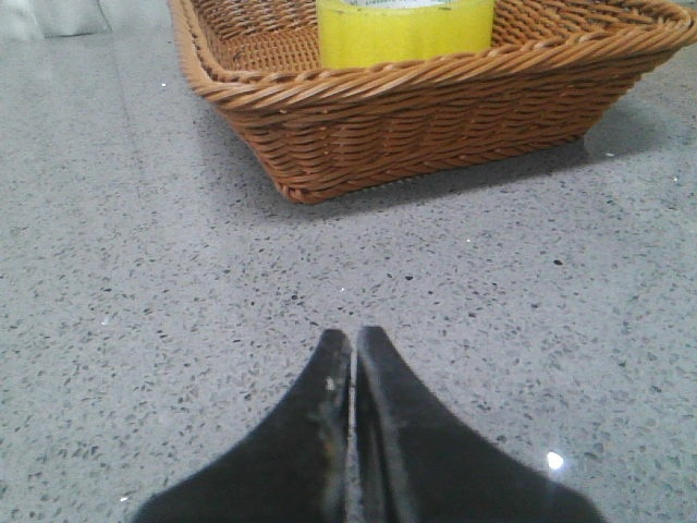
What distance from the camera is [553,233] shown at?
227mm

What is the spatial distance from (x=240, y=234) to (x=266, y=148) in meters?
0.04

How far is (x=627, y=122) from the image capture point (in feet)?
1.03

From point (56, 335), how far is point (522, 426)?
0.16 m

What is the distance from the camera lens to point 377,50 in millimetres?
303

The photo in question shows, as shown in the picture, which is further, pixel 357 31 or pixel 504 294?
pixel 357 31

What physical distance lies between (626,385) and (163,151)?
0.861ft

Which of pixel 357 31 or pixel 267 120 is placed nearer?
pixel 267 120

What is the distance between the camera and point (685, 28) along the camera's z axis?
233 mm

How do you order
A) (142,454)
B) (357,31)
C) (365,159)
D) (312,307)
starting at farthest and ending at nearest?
1. (357,31)
2. (365,159)
3. (312,307)
4. (142,454)

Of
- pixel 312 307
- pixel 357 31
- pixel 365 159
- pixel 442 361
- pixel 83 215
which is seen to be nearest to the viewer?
pixel 442 361

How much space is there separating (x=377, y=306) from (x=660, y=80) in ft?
0.96

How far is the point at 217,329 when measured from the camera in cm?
19.2

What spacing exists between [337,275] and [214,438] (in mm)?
80

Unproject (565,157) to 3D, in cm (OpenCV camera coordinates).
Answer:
(11.3, -4.3, 28.2)

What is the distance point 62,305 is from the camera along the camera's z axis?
207 mm

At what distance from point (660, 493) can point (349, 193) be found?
0.567 ft

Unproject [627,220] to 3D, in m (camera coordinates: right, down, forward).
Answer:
(0.120, -0.008, 0.232)

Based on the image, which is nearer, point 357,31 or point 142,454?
point 142,454

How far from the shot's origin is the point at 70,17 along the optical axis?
549 millimetres

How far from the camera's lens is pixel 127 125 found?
35.1 centimetres

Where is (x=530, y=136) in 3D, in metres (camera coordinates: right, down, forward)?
(0.090, -0.051, 0.266)

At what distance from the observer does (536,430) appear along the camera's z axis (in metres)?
0.15
